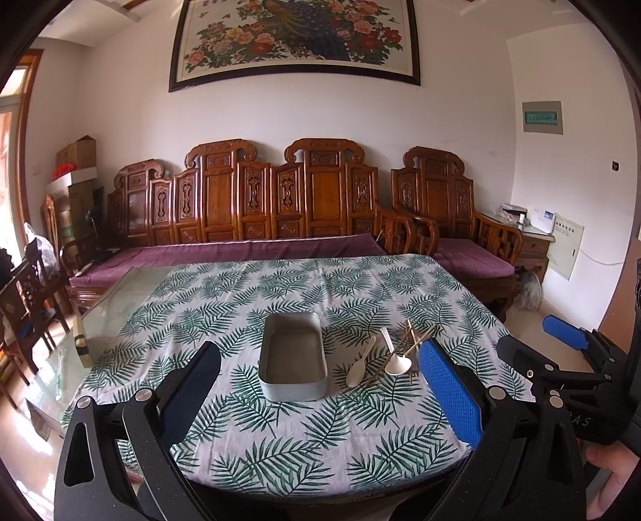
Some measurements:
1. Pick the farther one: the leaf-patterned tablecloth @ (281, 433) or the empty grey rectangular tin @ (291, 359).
the empty grey rectangular tin
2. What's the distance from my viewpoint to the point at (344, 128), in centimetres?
144.7 centimetres
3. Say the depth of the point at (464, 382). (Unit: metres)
0.078 metres
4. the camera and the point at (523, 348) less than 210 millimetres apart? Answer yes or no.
yes
